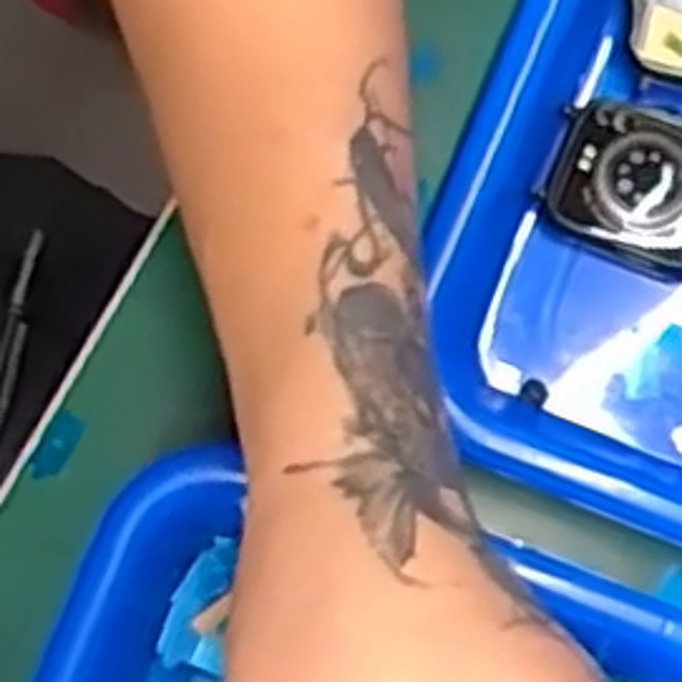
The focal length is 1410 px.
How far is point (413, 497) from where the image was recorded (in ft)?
0.833

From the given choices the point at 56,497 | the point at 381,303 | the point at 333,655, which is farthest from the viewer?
the point at 56,497

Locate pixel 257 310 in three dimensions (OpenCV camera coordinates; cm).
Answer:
(-1.7, -0.6, 28.2)

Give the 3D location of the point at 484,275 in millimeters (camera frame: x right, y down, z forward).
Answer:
(36, -16, 352)

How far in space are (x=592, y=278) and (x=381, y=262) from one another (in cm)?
9.6

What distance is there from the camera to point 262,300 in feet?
0.920

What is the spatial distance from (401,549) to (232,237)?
0.273 feet

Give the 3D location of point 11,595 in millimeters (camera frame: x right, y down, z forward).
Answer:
(-80, 61, 338)

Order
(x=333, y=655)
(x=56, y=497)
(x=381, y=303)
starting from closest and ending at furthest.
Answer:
(x=333, y=655), (x=381, y=303), (x=56, y=497)

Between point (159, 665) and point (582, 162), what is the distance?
0.520 feet

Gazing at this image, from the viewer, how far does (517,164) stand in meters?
0.357

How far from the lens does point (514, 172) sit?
356 mm

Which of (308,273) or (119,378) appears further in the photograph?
(119,378)

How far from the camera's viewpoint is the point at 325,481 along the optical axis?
9.95 inches

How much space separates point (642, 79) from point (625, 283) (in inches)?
1.99

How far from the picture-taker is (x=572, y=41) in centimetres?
36.3

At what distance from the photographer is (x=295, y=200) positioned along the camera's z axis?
0.281 meters

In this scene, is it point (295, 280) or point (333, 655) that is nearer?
point (333, 655)

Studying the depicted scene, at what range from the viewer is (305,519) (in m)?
0.248

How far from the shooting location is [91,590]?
12.86 inches

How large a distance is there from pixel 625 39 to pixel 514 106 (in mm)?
32

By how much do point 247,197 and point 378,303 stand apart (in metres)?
0.040

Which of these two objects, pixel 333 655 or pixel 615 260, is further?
pixel 615 260
